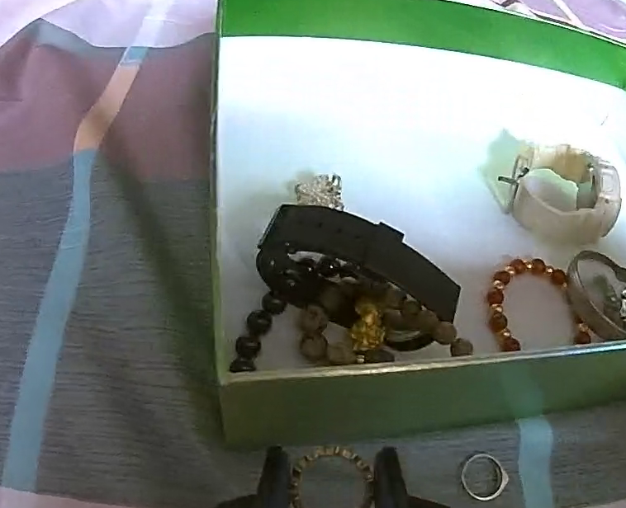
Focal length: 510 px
Seen from the camera, the black watch @ (353, 255) lies at a depth of 6.7 inches.
The z-distance from the camera to the spot at (53, 73) is 10.7 inches.
Comparing the green box @ (494, 387) with the round pendant @ (614, 303), the object at greater depth is the round pendant.
Of the white watch @ (563, 192) and the spot at (130, 406), the camera is closer to the spot at (130, 406).
The distance between the lens and the spot at (64, 217) is 8.6 inches.
